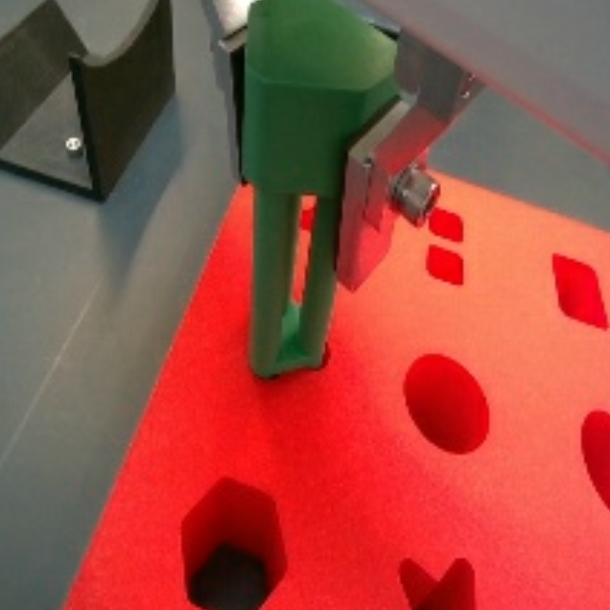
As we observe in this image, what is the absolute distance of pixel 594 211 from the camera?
36.2 centimetres

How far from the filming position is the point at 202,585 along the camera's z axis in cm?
17.8

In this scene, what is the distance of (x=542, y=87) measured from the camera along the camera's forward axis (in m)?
0.064

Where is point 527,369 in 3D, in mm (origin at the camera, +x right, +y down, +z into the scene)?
(98, 21, 201)

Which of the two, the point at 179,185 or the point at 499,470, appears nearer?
the point at 499,470

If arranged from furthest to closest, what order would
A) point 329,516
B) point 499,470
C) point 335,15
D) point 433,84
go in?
1. point 499,470
2. point 329,516
3. point 335,15
4. point 433,84

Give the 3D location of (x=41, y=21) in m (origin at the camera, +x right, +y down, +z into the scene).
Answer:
(-0.201, -0.163, 0.328)

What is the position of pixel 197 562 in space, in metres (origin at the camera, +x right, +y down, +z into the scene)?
(-0.042, 0.075, 0.173)

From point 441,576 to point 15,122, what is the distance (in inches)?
13.01

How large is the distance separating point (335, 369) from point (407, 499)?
4.6 cm

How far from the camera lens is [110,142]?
279 mm

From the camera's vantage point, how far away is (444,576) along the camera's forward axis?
154 millimetres

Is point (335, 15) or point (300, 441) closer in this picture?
point (335, 15)

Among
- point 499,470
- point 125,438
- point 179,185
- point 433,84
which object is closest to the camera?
point 433,84

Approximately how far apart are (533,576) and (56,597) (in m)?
0.178

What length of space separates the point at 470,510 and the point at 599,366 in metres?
0.094

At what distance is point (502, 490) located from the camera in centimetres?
16.8

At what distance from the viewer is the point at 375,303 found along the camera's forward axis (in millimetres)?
206

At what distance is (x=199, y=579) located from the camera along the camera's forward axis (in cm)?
17.9

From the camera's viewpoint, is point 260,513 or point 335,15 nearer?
point 335,15

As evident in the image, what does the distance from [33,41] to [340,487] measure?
33.2 centimetres

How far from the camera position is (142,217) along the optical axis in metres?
0.286

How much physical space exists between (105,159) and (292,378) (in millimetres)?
182
